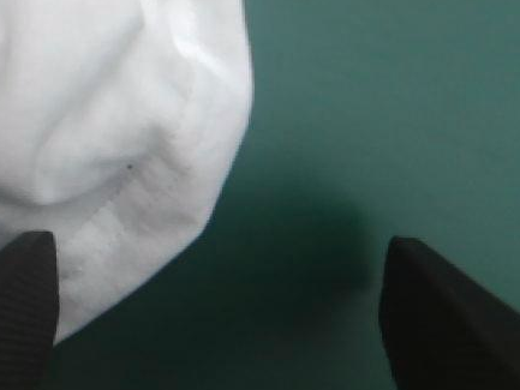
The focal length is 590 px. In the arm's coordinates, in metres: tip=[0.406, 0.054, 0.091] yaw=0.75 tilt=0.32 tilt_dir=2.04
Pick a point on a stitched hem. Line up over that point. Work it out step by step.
Stitched hem: pixel (155, 173)
Going straight down, the gripper lands at: (217, 263)
Offset right in the image ~ -0.014 m
Offset up in the image ~ 0.021 m
Image right, in the arm's axes = (cos(yaw), sin(yaw)) = (cos(0.75), sin(0.75)) = (0.732, 0.682)
Image up, in the arm's axes = (-sin(yaw), cos(yaw)) = (-0.682, 0.732)
Move = offset right * image right + offset up * image up = -0.014 * (0.732, 0.682) + 0.021 * (-0.682, 0.732) = (-0.025, 0.006) m
Target = tip + move = (0.406, 0.054) + (-0.025, 0.006) = (0.381, 0.060) m
Length of the move = sqrt((-0.025)**2 + 0.006**2) = 0.026 m
Lined up before moving (within 0.02 m)? 0.026 >= 0.02, so no
